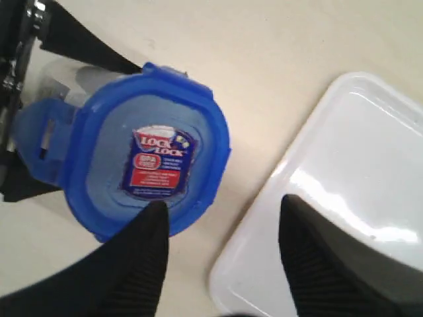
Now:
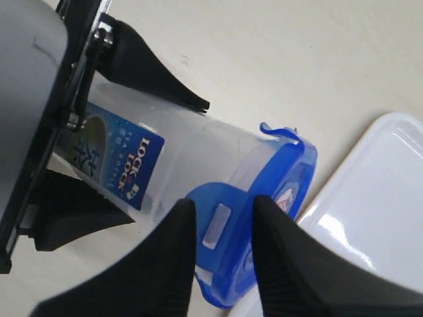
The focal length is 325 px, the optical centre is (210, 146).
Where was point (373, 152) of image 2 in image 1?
[335, 111]
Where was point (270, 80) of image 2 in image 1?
[229, 54]
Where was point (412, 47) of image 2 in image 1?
[365, 9]
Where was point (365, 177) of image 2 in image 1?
[329, 135]
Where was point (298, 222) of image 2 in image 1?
[266, 181]
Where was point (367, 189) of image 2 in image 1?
[333, 147]
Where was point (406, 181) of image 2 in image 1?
[372, 137]
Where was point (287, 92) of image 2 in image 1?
[246, 62]
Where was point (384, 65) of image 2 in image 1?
[338, 30]
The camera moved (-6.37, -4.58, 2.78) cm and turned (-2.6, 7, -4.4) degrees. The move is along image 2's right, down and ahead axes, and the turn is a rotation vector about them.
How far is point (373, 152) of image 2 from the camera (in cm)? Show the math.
Match in image 1: (335, 111)
Lens distortion: small
With the camera's turn undone = (335, 111) rotated by (2.6, -7, 4.4) degrees = (295, 106)
Disparity in x = 295 - 373 = -78 px
Pixels from centre = 295 - 210 = 85 px
Depth = (focal length * move right - pixels from centre * move ahead) / disparity = (325 * (-6.37) - 85 * 2.78) / (-78) = (-2070.25 - 236.3) / (-78) = -2306.55 / (-78) = 29.6 cm
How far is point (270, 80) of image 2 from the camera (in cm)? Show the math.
Match in image 1: (229, 54)
Lens distortion: small
With the camera's turn undone = (229, 54) rotated by (2.6, -7, 4.4) degrees = (197, 38)
Disparity in x = 197 - 270 = -73 px
Pixels from centre = 197 - 210 = -13 px
Depth = (focal length * move right - pixels from centre * move ahead) / disparity = (325 * (-6.37) - (-13) * 2.78) / (-73) = (-2070.25 - (-36.14)) / (-73) = -2034.11 / (-73) = 27.9 cm
